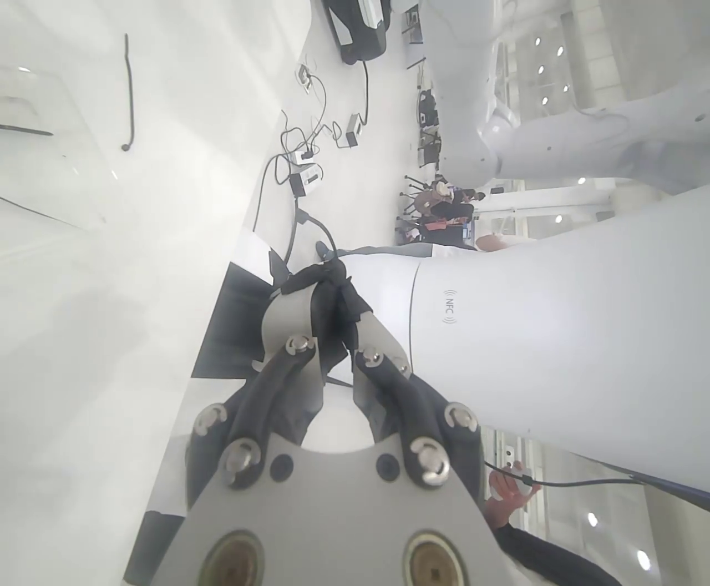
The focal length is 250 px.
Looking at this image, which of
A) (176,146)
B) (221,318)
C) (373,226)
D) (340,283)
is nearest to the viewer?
(340,283)

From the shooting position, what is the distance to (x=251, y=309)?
712 millimetres

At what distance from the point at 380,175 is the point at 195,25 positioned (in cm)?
306.5

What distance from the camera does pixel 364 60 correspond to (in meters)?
1.955

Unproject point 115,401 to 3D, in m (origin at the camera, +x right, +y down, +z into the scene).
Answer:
(-0.194, 0.095, 0.212)

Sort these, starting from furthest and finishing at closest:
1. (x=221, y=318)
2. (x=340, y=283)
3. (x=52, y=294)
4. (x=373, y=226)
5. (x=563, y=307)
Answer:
(x=373, y=226) → (x=221, y=318) → (x=563, y=307) → (x=52, y=294) → (x=340, y=283)

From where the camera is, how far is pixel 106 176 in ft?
0.661

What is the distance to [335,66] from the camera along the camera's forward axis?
1.940 meters

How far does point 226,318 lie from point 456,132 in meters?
0.628

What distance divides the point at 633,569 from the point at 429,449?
5655 millimetres

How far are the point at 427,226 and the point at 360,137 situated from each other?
6.064 ft

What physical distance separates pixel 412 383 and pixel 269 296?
756mm

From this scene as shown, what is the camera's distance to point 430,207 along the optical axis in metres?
3.906

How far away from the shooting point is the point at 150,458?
23.9cm

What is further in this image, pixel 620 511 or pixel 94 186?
pixel 620 511

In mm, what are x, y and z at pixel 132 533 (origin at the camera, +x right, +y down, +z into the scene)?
(-193, 223, 228)

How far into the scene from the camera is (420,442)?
63 mm

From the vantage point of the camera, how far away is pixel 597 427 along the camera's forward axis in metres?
0.208

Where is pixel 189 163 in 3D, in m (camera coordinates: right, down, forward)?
(-0.162, -0.136, 0.263)

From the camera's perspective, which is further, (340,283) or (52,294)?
(52,294)

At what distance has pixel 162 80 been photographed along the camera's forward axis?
0.236 meters

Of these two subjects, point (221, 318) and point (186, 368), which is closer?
point (186, 368)

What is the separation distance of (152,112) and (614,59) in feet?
20.668
